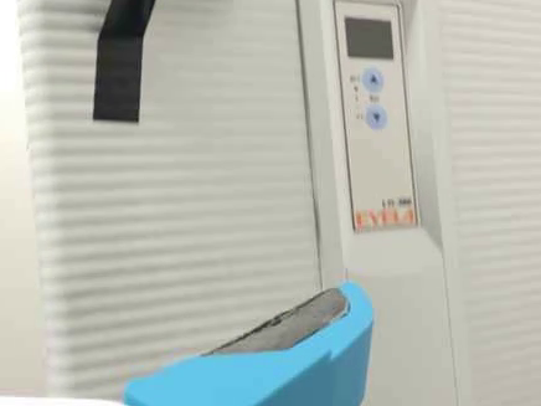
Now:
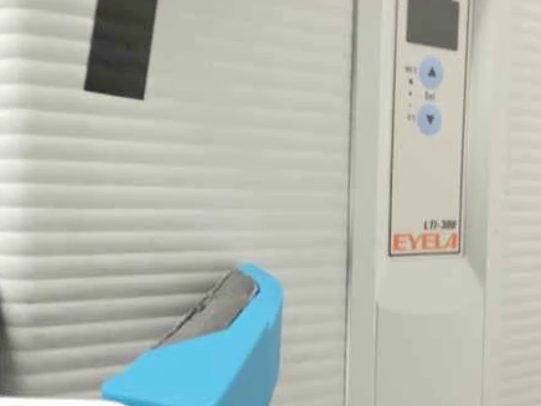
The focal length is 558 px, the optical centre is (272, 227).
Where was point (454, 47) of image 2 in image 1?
[391, 57]
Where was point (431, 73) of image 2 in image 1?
[373, 80]
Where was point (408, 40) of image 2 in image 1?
[349, 55]
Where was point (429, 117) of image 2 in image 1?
[376, 115]
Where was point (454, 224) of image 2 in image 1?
[409, 201]
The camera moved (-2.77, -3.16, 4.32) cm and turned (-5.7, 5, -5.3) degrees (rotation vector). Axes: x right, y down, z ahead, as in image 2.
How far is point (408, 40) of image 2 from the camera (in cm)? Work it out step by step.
In image 1: (349, 55)
Lens distortion: small
Without the rotation = (349, 55) rotated by (5.7, -5, 5.3) degrees = (320, 0)
Disparity in x = 320 − 408 = -88 px
Pixels from centre = 320 − 272 = 48 px
Depth = (focal length × move right − pixels from centre × move ahead) / disparity = (558 × (-2.77) − 48 × 4.32) / (-88) = (-1545.66 − 207.36) / (-88) = -1753.02 / (-88) = 19.9 cm
